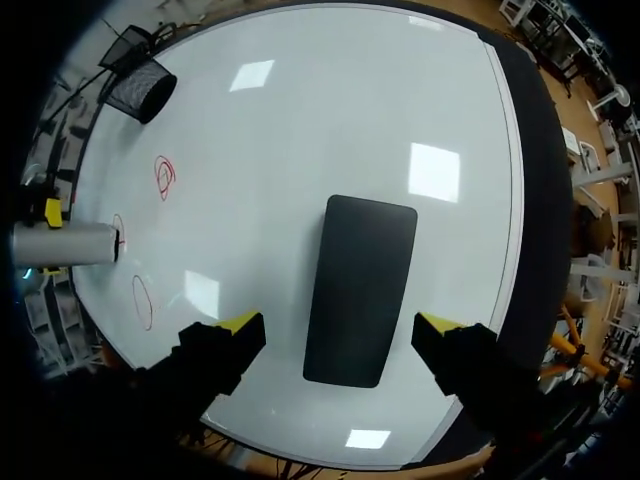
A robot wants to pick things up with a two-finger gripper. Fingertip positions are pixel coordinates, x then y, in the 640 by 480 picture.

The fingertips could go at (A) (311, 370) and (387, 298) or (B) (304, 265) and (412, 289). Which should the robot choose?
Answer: B

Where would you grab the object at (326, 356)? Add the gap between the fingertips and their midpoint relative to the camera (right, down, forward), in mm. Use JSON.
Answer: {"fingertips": [[303, 281], [407, 298]], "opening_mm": 70, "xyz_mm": [14, 33, 134]}

